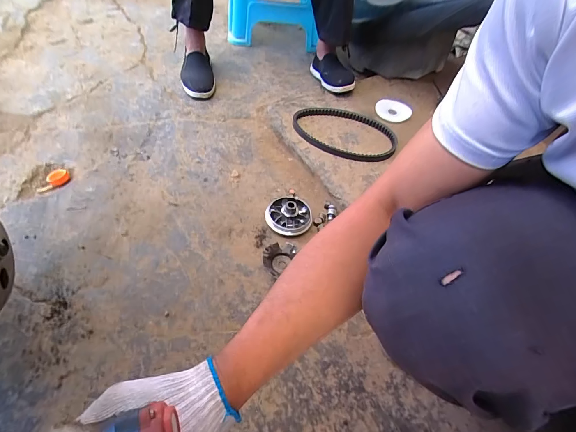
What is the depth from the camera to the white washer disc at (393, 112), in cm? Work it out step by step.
Edges: (375, 105), (410, 116)
Actual size across the line of sight ≈ 11.4 cm
Apparent size = √((410 - 375)² + (116 - 105)²) = 37 px
Focal length ≈ 310 px
Depth = focal length × actual size / apparent size = 310 × 11.4 / 37 = 95.5 cm
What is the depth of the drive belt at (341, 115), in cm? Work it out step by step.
Edges: (292, 121), (397, 147)
Actual size across the line of sight ≈ 30.0 cm
Apparent size = √((397 - 292)² + (147 - 121)²) = 108 px
Depth = focal length × actual size / apparent size = 310 × 30.0 / 108 = 86.1 cm
